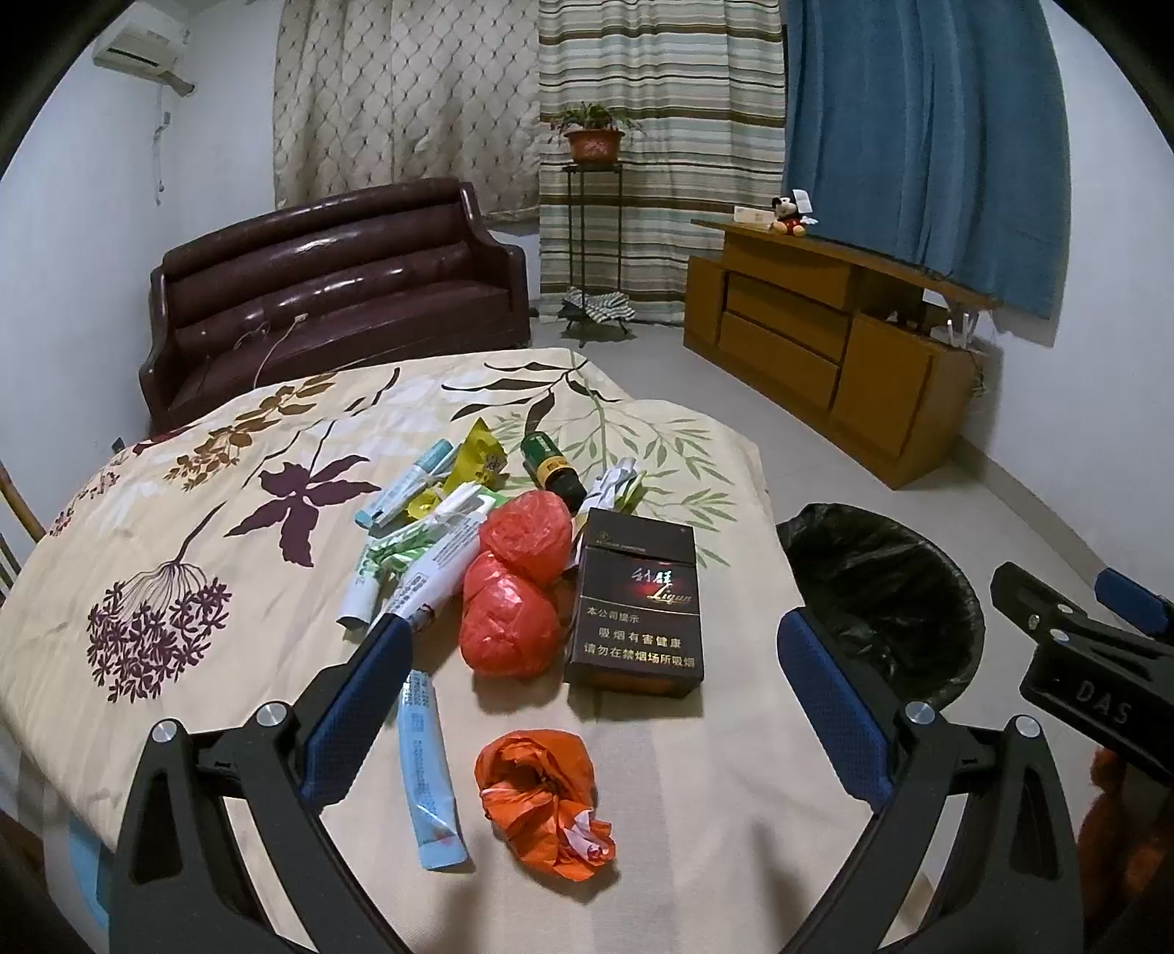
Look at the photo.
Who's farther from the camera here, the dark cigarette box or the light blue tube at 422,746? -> The dark cigarette box.
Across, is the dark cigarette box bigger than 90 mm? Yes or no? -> No.
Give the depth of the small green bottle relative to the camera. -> Around 295 mm.
